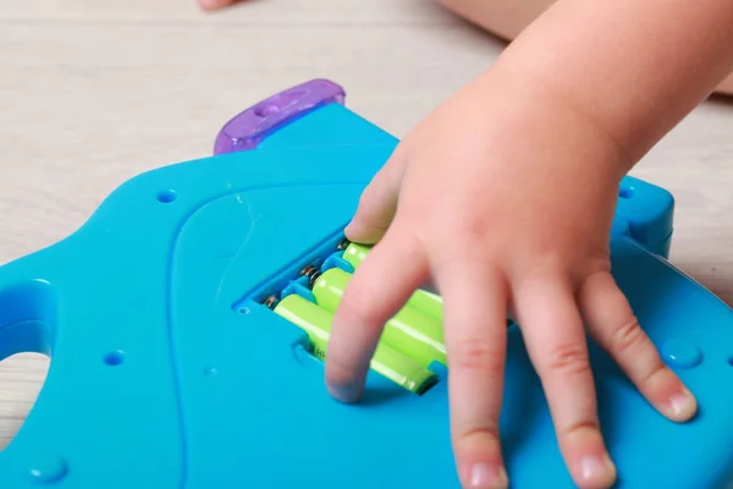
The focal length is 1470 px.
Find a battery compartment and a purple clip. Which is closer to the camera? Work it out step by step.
Battery compartment: pixel (304, 290), depth ≈ 39.2 cm
Purple clip: pixel (275, 115), depth ≈ 46.0 cm
Compare the depths: 39.2 < 46.0
Closer: battery compartment
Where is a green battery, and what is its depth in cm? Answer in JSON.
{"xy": [381, 353], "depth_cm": 37.2}
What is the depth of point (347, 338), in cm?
34.2
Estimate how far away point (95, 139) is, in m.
0.542
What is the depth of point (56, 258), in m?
0.389
